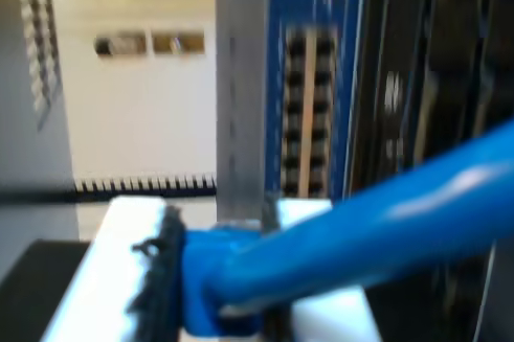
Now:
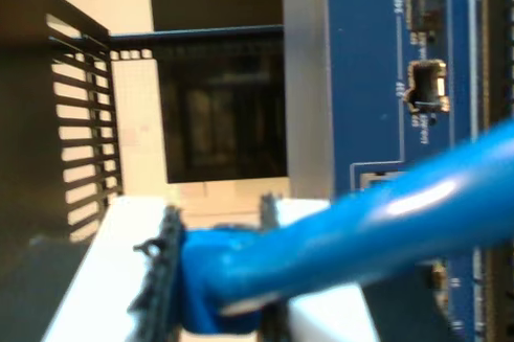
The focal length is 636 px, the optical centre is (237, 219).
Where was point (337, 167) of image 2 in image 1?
[270, 32]
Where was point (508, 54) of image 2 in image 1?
out of view
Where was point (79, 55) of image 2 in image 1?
out of view
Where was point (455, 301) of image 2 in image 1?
[341, 123]
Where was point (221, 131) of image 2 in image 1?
out of view
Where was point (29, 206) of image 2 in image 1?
[5, 39]
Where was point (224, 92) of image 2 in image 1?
out of view
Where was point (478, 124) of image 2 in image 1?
[363, 8]
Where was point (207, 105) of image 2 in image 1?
out of view
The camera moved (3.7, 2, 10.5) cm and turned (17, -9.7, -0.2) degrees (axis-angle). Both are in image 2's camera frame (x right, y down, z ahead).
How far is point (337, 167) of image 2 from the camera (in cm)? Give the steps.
In image 1: (270, 32)
Lens distortion: small
Corrected for the turn = (270, 32) rotated by (-17, 9.7, 0.2) degrees = (377, 225)
Shift in y = 225 - 167 = 58 px
Pixels from centre = 225 - 219 = 6 px
Depth = (focal length * move down - pixels from centre * move ahead) / shift = (636 * 2 - 6 * 10.5) / 58 = (1272 - 63) / 58 = 1209 / 58 = 20.8 cm
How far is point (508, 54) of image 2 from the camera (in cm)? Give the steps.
In image 1: out of view, so can't triangulate
Estimated depth ≈ 18.6 cm
